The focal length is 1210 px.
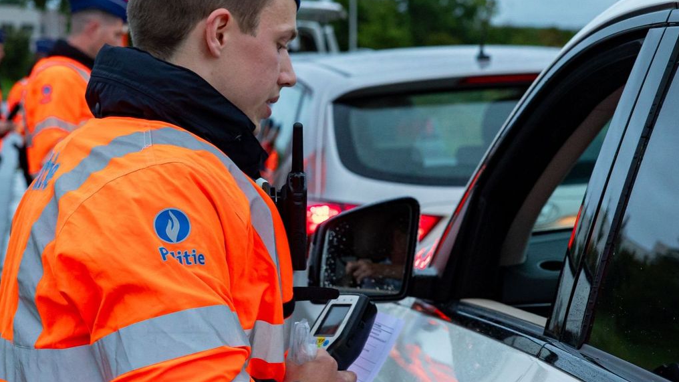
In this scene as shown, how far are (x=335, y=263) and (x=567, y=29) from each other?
1350 inches

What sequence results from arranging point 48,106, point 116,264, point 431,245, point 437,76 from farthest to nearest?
point 48,106
point 437,76
point 431,245
point 116,264

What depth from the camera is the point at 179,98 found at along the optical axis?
71.9 inches

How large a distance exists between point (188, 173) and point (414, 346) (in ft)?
2.96

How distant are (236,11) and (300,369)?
57 centimetres

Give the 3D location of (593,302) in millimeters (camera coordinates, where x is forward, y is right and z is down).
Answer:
(1810, 374, 165)

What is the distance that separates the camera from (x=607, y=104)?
7.39 ft

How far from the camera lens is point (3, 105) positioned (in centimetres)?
4257

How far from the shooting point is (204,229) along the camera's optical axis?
168 cm

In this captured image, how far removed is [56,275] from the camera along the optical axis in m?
1.68

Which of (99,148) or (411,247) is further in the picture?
(411,247)

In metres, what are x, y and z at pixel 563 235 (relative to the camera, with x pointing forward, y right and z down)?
(2.67, 0.49, 0.10)

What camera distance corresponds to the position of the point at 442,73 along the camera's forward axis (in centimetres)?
547

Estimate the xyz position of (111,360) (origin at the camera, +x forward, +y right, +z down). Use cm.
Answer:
(164, -31, 23)

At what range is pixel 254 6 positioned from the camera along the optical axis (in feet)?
6.14

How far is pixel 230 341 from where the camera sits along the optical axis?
65.4 inches

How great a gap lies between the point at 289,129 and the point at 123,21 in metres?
1.41

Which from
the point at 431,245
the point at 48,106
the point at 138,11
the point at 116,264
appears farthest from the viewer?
the point at 48,106

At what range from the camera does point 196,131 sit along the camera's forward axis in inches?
72.6

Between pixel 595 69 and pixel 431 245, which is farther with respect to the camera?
pixel 431 245

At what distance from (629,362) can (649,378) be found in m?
0.07

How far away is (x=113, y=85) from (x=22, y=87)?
303 inches

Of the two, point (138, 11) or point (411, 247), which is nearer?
point (138, 11)
